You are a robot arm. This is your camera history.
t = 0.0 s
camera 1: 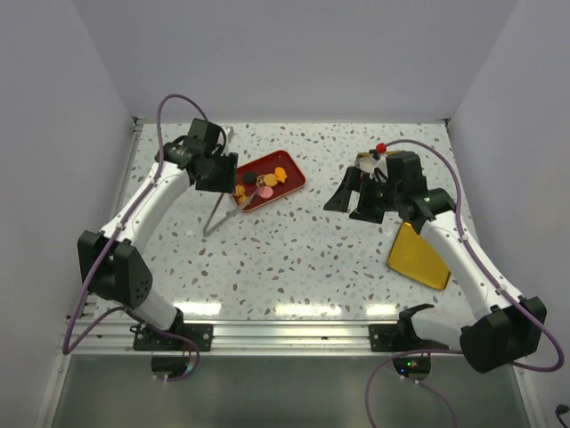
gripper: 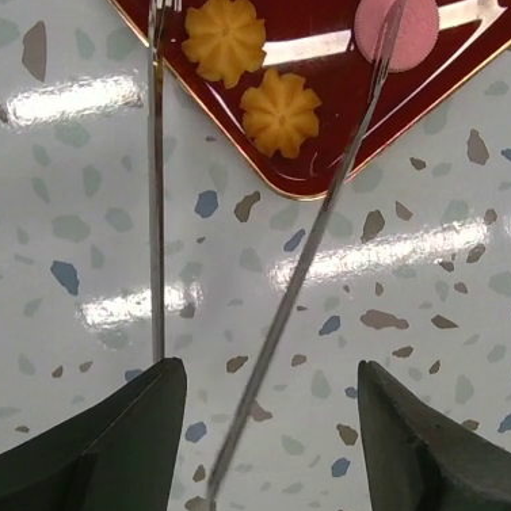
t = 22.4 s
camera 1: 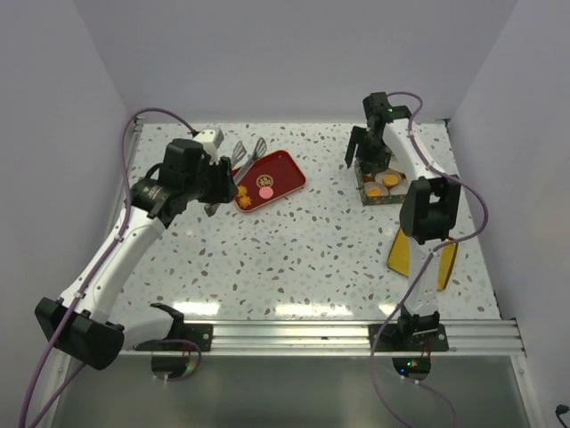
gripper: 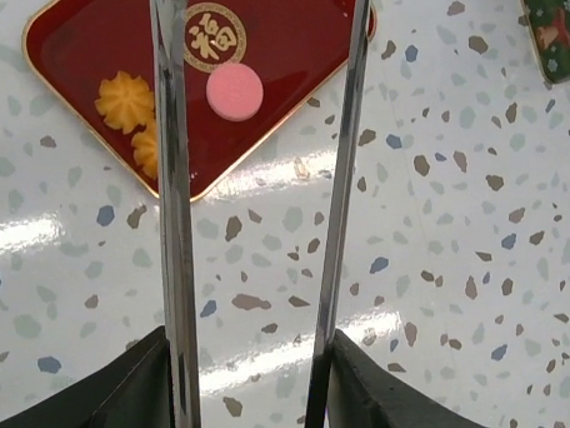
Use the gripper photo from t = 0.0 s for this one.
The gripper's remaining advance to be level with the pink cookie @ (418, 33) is 8 in.
